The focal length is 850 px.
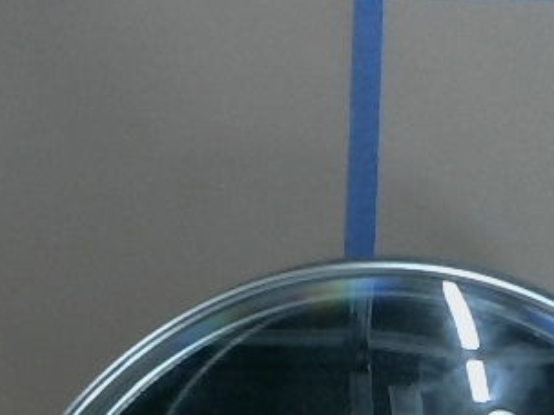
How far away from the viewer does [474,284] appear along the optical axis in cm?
23.0

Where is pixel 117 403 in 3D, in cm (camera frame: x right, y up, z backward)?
(-4.1, -5.1, -22.6)

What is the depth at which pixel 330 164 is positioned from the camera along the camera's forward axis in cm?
27.6

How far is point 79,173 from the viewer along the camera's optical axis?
0.28m

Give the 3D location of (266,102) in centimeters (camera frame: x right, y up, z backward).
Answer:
(-0.3, 3.5, -27.9)

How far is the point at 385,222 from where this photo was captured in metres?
0.27

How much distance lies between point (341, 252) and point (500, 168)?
2.31 inches

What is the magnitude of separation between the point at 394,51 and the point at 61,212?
0.12 metres

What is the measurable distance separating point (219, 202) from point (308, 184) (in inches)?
1.17

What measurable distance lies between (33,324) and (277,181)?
90mm

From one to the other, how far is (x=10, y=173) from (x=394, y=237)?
0.13 m

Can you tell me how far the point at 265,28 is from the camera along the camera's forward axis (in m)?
0.28

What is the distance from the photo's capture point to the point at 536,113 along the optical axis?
0.892 feet

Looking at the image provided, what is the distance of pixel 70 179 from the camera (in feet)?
0.93

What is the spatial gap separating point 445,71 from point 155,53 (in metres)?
0.10

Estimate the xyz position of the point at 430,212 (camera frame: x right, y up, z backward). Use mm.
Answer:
(50, -2, -273)

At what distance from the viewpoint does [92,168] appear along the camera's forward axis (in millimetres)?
282

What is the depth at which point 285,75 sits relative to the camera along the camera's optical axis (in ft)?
0.92
